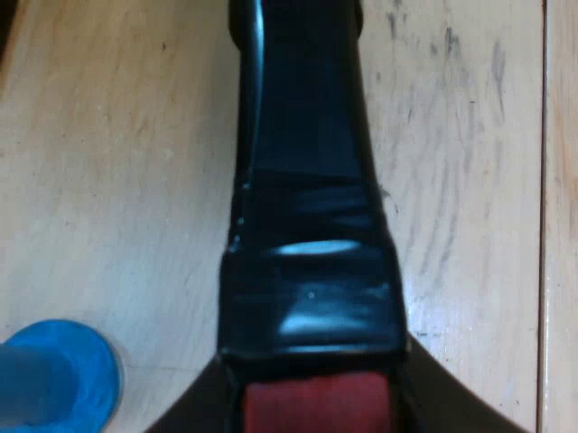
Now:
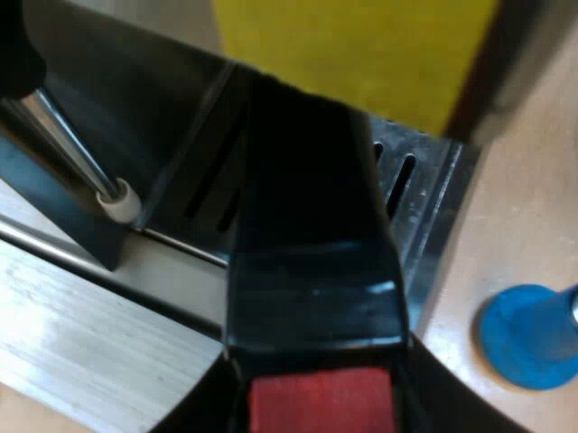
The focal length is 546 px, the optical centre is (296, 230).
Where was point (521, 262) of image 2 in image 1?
[42, 279]
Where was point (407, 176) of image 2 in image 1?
out of view
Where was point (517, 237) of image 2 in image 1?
[37, 248]
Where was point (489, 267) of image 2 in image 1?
[2, 298]
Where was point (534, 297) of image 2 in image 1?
[29, 329]
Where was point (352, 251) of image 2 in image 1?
moved
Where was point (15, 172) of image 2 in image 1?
out of view
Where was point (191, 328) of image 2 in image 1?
out of view
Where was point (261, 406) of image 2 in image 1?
moved
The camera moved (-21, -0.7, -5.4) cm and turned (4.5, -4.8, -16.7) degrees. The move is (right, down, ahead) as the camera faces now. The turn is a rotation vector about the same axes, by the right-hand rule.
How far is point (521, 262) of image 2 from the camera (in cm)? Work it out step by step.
In image 1: (42, 279)
Lens distortion: small
Corrected for the turn = (42, 279) rotated by (-4.5, 4.8, 16.7) degrees = (85, 253)
Parallax in x = 85 - 521 = -436 px
Pixels from centre = 85 - 296 = -211 px
Depth = (focal length · move right - pixels from centre · move ahead) / parallax = (546 · (-21) - (-211) · (-5.4)) / (-436) = (-11466 - 1139.4) / (-436) = -12605.4 / (-436) = 28.9 cm
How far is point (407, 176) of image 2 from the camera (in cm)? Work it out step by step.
In image 1: out of view, so can't triangulate
Depth by eye ≈ 25.1 cm
